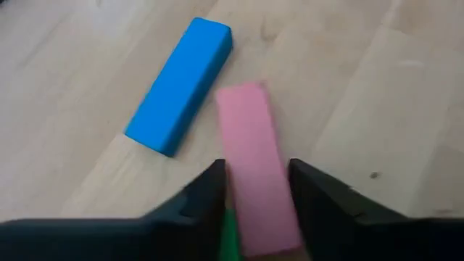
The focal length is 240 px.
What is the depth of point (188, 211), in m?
0.062
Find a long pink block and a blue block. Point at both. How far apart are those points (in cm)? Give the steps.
Long pink block: pixel (266, 214), depth: about 8.5 cm
Blue block: pixel (158, 125), depth: about 9.6 cm
Gap in the image plane: about 5.4 cm
Depth gap = 9.6 - 8.5 = 1.1 cm
Distance = sqrt(gap in the image plane^2 + depth gap^2) = sqrt(5.4^2 + 1.1^2) = 5.5 cm
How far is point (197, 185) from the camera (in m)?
0.078
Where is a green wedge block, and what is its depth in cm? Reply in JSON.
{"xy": [229, 238], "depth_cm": 8.5}
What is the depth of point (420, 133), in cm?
8.8
